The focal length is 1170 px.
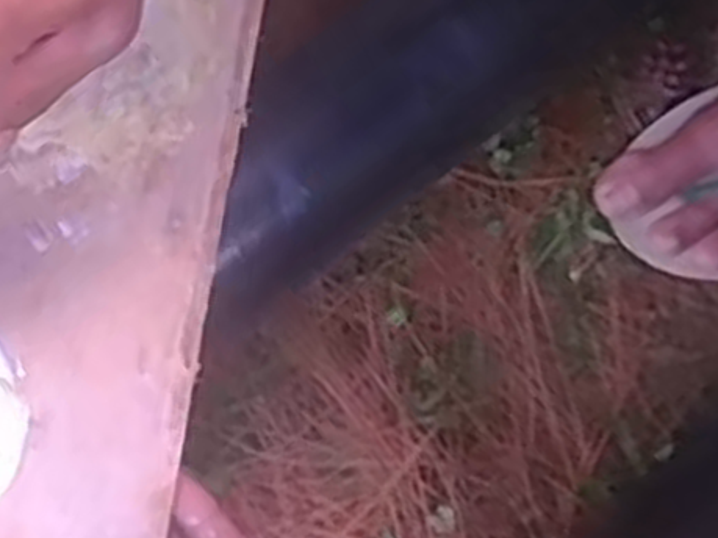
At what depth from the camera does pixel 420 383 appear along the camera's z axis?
0.626 m

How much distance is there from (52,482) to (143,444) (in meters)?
0.037

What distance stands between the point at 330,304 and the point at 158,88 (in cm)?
17.5

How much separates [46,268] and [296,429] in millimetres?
185

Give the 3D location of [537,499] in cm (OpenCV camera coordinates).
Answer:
(8.2, 11.1, 61.7)

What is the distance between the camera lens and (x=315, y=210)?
21.24 inches

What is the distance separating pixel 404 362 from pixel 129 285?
0.198 meters

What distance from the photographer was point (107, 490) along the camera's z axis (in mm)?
436

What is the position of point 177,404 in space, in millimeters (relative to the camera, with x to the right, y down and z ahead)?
(-71, 53, 455)

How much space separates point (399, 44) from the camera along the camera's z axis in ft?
1.859

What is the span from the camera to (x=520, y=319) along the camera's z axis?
0.654 m

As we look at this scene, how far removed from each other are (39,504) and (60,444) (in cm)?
2.3

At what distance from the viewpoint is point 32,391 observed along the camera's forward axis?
0.442 metres

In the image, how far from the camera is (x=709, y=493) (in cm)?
59.5

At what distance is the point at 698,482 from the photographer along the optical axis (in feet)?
1.973

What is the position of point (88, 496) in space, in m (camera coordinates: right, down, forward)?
(-0.101, 0.085, 0.433)

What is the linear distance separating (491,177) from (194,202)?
21.9 centimetres

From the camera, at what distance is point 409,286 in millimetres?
643
